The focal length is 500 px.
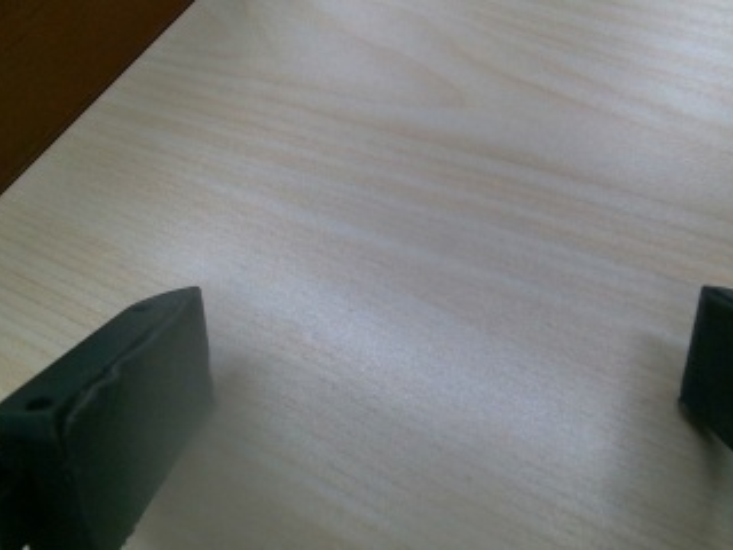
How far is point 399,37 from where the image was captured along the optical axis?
0.15m

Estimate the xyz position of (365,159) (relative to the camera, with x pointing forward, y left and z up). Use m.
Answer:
(0.128, 0.000, 0.030)

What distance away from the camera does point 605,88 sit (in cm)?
13.4

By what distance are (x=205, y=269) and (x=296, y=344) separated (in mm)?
29

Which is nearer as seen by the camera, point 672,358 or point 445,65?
point 672,358

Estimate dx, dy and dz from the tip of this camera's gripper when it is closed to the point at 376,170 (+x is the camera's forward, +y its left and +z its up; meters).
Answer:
(0.014, 0.014, 0.033)

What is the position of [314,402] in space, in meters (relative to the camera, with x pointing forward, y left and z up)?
(0.101, 0.010, -0.025)

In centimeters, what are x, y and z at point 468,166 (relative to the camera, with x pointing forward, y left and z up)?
(12.5, -2.6, 2.8)

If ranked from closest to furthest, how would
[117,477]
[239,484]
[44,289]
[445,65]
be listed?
[117,477] → [239,484] → [44,289] → [445,65]

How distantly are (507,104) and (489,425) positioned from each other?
0.09 metres

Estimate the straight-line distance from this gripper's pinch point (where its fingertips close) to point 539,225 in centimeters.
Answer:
3.1

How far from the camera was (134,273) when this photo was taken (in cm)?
11.7

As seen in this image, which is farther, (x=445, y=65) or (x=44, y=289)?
(x=445, y=65)

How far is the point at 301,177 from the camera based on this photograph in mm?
126

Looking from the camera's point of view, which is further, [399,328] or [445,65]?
[445,65]

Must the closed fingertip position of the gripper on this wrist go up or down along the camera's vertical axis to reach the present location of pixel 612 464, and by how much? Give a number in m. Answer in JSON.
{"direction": "down", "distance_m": 0.029}

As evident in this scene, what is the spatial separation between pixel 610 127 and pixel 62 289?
140 mm

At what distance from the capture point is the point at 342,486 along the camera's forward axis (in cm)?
9.3

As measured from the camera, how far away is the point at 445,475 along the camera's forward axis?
0.301 ft

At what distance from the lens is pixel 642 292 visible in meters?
0.11

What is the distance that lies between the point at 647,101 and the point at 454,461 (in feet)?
0.36

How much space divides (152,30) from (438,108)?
0.09 metres

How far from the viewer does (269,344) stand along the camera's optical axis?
107 mm

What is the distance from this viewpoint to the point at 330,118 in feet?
0.44

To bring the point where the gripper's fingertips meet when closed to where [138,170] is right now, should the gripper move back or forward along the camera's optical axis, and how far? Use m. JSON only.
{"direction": "forward", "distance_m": 0.018}

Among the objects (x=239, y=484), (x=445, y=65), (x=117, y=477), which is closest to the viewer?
(x=117, y=477)
